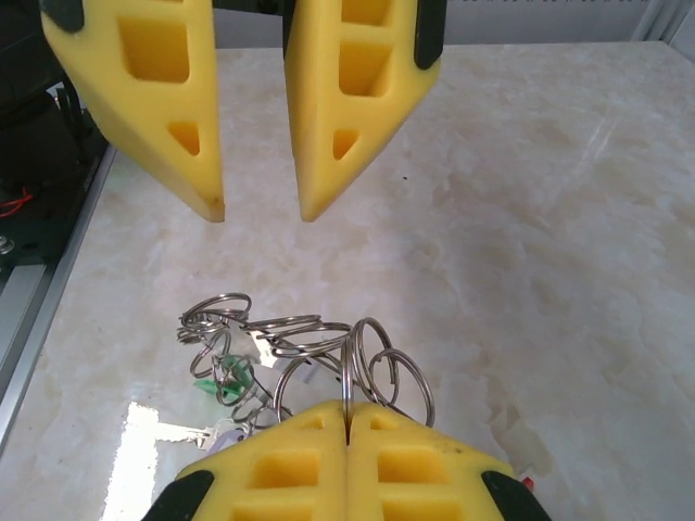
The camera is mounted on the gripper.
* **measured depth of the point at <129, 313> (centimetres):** 28
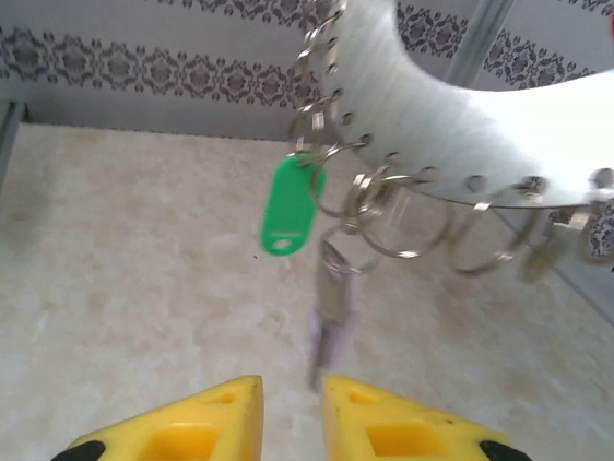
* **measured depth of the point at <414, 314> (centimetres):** 48
